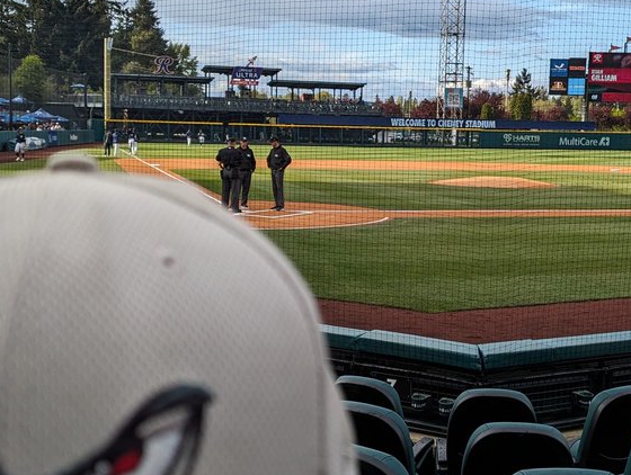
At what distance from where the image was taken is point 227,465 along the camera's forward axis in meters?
0.72

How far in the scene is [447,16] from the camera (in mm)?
17022

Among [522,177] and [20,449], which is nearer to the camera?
[20,449]

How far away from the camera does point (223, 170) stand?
17.0 metres

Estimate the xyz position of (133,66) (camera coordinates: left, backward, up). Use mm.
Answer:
(7194, -36893, 6811)

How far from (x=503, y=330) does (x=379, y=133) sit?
29.4 metres

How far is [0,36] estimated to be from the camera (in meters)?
50.5

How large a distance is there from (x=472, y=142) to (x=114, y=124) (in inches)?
681

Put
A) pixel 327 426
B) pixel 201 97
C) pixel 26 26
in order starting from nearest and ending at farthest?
pixel 327 426, pixel 201 97, pixel 26 26

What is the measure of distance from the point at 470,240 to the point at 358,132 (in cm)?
2261

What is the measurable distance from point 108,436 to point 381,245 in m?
14.5

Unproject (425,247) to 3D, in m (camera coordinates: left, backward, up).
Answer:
(-1.84, -15.16, -0.16)

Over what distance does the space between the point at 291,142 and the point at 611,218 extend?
2048 centimetres

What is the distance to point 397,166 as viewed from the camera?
104ft

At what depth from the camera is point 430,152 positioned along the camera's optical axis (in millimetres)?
39952

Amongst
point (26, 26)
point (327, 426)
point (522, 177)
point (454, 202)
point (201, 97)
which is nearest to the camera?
point (327, 426)

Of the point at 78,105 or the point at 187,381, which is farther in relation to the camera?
the point at 78,105

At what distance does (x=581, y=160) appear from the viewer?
37238 millimetres

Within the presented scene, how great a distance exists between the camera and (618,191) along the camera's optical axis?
80.5 feet

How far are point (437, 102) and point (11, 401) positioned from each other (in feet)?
153

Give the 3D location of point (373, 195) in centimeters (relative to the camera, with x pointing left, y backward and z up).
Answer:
(-147, -2272, 106)

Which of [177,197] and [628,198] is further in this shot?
[628,198]

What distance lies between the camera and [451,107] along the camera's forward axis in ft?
137
